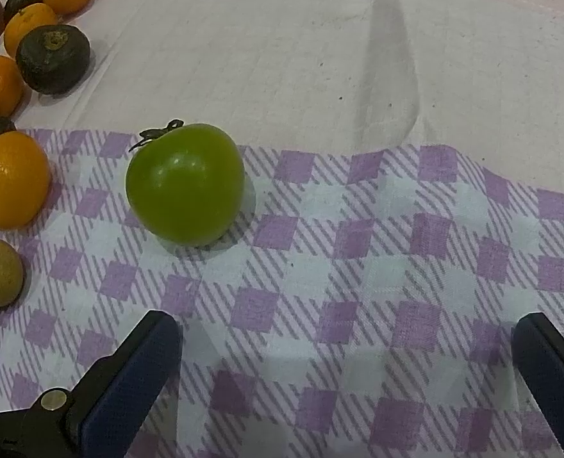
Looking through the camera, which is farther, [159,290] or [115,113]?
[115,113]

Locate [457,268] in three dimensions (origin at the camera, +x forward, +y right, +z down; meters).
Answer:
(0.105, 0.050, 0.012)

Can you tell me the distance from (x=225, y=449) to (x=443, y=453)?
0.198 ft

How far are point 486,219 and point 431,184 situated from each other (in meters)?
0.021

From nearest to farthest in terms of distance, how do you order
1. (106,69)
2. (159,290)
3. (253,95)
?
1. (159,290)
2. (253,95)
3. (106,69)

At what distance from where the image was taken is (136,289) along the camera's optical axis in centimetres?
12.5

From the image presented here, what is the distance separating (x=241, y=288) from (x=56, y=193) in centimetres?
9.3

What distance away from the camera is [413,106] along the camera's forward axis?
0.135 m

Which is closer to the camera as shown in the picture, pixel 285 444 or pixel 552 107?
pixel 285 444

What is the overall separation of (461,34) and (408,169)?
3.38 inches

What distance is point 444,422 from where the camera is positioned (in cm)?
8.9

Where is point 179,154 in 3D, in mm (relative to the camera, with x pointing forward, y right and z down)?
(106, -29, -20)

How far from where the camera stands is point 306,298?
0.116 meters

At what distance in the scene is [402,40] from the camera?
15.1 cm

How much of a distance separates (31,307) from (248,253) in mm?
90

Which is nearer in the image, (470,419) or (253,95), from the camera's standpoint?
(470,419)

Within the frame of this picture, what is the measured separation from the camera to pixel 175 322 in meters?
0.113

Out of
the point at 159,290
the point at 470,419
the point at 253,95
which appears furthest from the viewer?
the point at 253,95

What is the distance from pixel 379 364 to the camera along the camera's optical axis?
0.321 ft

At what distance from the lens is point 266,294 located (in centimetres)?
11.8

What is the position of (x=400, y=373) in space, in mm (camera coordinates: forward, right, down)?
(95, 30, 38)

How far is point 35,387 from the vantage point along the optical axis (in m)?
0.116

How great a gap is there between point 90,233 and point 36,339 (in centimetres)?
4.6
